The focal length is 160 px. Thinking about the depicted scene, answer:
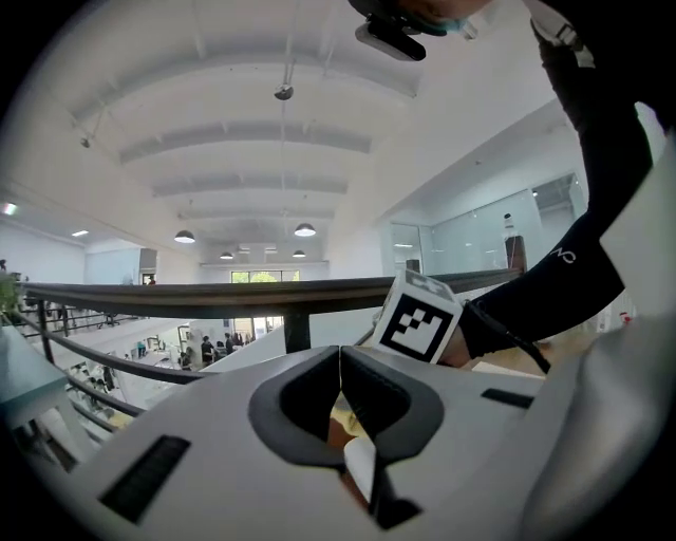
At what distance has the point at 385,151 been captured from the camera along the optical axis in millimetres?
2370

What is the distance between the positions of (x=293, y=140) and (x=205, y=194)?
9.107 feet

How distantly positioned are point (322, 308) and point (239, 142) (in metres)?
3.52

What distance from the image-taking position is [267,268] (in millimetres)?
6024

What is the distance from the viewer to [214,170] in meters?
2.70

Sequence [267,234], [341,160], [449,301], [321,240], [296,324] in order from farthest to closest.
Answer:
1. [321,240]
2. [267,234]
3. [341,160]
4. [296,324]
5. [449,301]

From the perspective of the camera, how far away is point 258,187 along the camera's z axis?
3.41m

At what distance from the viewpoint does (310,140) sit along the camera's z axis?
96.02 inches

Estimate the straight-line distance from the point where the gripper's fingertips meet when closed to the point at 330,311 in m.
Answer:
0.27

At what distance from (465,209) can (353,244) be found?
288.9cm

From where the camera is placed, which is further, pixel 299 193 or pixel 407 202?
pixel 299 193

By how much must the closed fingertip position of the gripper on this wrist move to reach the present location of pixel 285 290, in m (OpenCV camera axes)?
(-0.124, -0.008, 0.225)

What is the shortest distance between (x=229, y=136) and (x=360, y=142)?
8.039 feet

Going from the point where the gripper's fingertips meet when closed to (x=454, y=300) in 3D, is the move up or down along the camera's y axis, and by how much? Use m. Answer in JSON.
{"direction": "up", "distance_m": 0.023}

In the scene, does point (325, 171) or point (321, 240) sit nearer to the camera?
point (325, 171)

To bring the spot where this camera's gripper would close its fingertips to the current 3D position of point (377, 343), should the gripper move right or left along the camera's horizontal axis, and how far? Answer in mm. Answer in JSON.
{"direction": "right", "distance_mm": 29}

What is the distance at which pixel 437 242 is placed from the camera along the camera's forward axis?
363.4 cm

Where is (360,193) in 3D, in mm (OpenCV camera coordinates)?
(490, -1708, 3394)

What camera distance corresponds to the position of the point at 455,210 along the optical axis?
2.99 metres

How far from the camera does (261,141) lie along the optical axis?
2.29 meters

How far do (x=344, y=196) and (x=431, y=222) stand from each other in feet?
7.96

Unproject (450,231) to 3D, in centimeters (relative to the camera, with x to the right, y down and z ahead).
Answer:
(261.5, -87.8, 325.6)

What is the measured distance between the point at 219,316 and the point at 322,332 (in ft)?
5.46

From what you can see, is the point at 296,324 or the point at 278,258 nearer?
the point at 296,324

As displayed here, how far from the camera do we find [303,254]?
6086 mm

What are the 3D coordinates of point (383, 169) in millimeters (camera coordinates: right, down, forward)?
(784, -1744, 2470)

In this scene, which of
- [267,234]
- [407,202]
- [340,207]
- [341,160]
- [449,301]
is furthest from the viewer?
[267,234]
